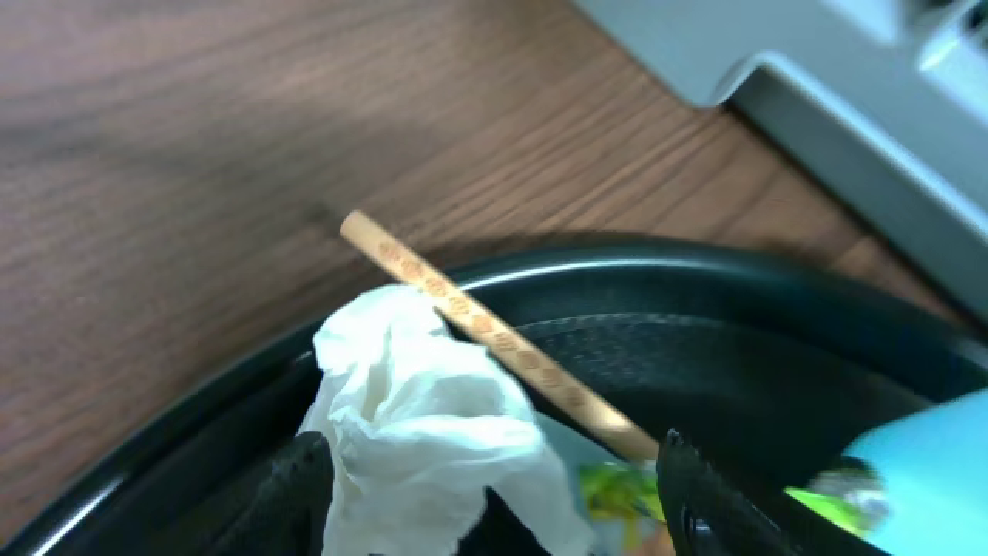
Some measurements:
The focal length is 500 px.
the round black tray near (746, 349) lateral offset from jaws	Right by 7.8 centimetres.
jaw tips to the round black tray forward along the gripper's pointing direction	6.0 centimetres.
